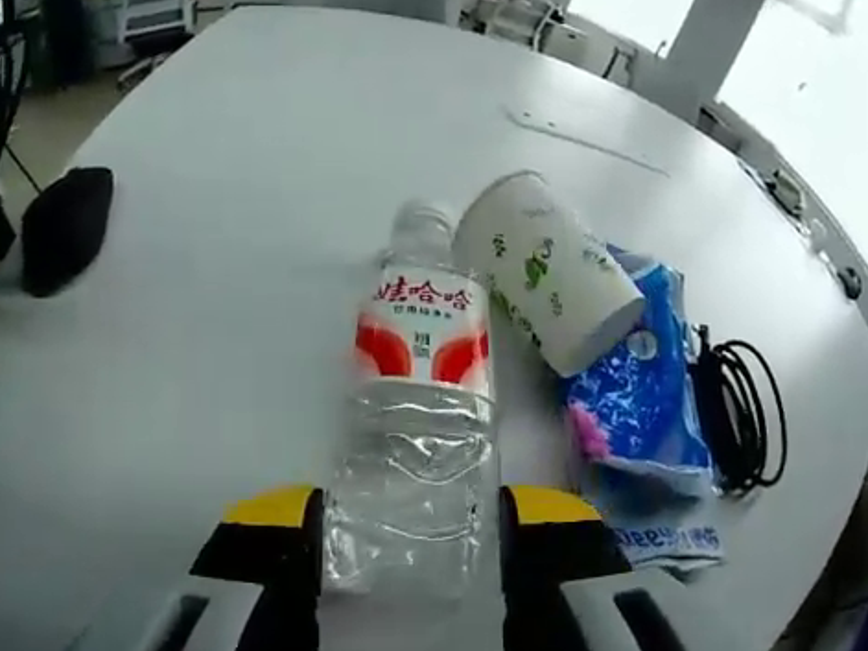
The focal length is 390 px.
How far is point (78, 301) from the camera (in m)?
0.152
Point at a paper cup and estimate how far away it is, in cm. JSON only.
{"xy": [550, 272], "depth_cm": 16.3}
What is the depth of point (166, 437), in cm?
13.2
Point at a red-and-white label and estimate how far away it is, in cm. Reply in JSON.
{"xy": [422, 332], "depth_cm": 12.3}
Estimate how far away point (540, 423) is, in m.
0.178
